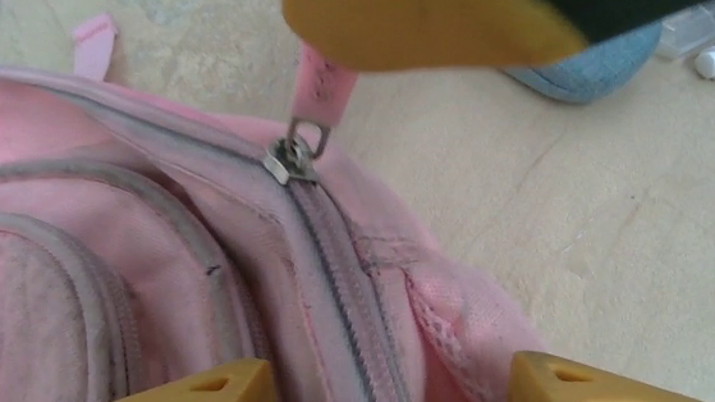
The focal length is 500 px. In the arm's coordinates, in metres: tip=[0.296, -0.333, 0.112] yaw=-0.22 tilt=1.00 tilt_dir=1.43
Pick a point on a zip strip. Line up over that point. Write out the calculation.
Zip strip: at (349, 313)
Going straight down, the gripper lands at: (386, 376)
Error right in the image ≈ -0.005 m
Error up in the image ≈ 0.008 m
Image right, in the arm's axes = (cos(yaw), sin(yaw)) = (cos(-0.22), sin(-0.22)) = (0.976, -0.218)
Image up, in the arm's axes = (-sin(yaw), cos(yaw)) = (0.218, 0.976)
Move = error right × image right + error up × image up = -0.005 × (0.976, -0.218) + 0.008 × (0.218, 0.976) = (-0.003, 0.009) m
Target = tip + move = (0.296, -0.333) + (-0.003, 0.009) = (0.293, -0.324) m
Distance to move = √((-0.003)² + 0.009²) = 0.009 m
Lined up to begin with (within 0.02 m)? 0.009 < 0.02, so yes
